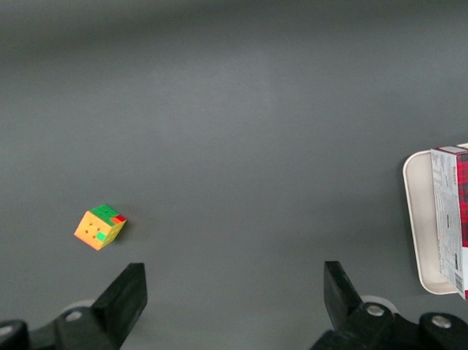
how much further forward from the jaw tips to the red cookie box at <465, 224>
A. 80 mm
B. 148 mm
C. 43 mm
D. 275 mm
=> D
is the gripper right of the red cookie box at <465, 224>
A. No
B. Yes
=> A
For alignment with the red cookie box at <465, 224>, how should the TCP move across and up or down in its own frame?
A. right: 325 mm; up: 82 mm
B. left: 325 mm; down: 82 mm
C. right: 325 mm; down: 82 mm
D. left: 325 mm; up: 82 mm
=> C
